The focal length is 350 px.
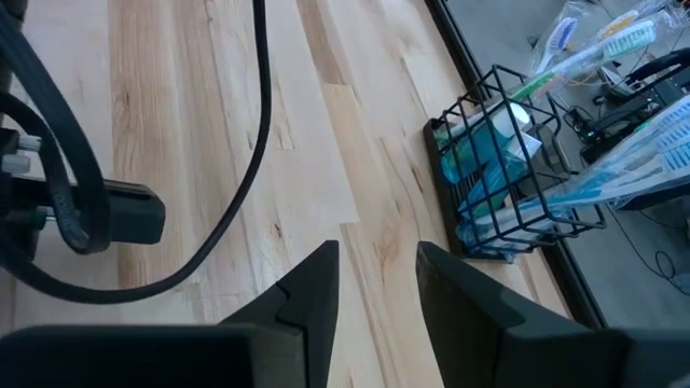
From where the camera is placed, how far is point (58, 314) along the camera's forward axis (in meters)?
0.184

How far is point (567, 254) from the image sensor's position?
385 mm

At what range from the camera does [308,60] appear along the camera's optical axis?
0.355 metres

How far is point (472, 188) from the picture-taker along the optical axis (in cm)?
32.6

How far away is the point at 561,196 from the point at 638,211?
9.784ft

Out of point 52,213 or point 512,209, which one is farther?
point 512,209

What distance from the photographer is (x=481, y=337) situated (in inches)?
2.57

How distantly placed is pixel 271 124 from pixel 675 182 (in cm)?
28.4

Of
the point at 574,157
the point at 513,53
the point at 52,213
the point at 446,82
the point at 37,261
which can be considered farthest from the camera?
the point at 513,53

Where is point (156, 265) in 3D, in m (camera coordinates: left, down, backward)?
(0.116, 0.044, -0.214)

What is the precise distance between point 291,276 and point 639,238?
9.926 feet

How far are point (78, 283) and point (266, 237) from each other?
0.367 feet

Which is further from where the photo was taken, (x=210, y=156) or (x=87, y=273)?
(x=210, y=156)

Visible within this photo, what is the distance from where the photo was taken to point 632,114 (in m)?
2.469

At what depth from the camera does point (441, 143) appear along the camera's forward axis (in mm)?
361

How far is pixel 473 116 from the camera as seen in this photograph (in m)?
0.328

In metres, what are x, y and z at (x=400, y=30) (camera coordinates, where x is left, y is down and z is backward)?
(-0.073, -0.216, -0.460)
